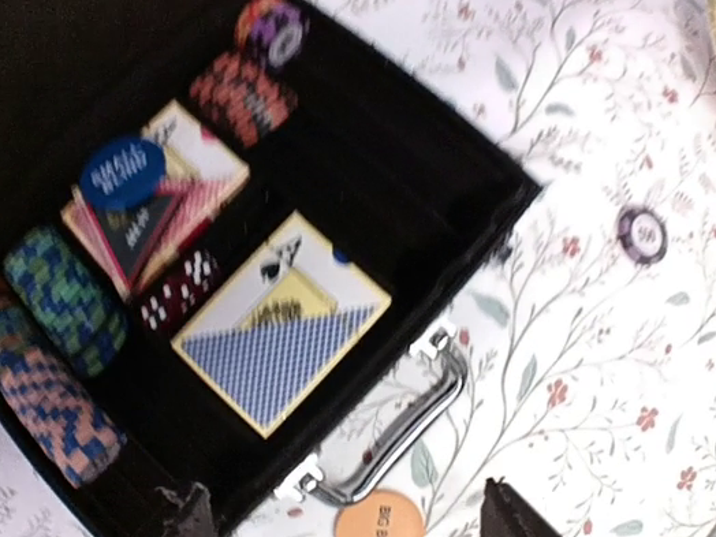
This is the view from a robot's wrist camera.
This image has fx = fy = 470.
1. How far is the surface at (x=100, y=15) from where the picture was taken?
19.5cm
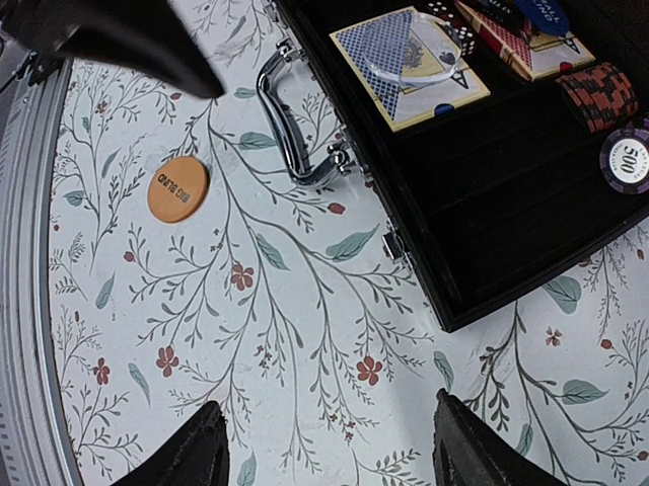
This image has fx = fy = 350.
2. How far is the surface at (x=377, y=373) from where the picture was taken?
16.8cm
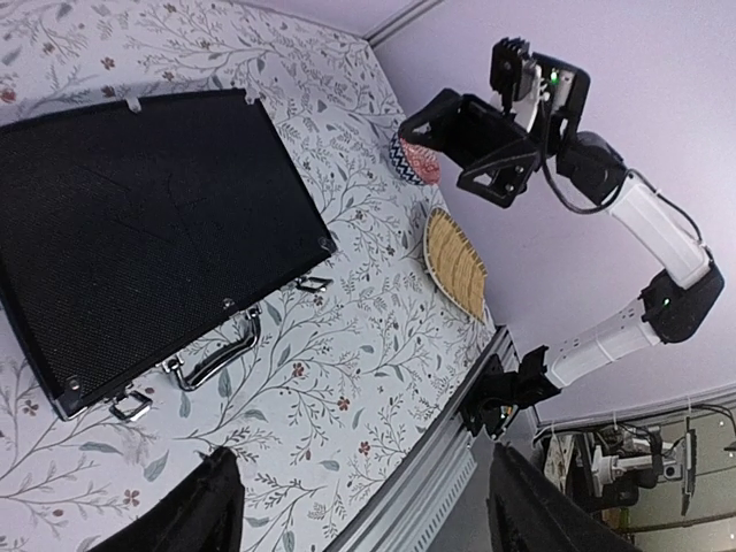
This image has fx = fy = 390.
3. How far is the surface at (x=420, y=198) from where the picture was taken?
71.4cm
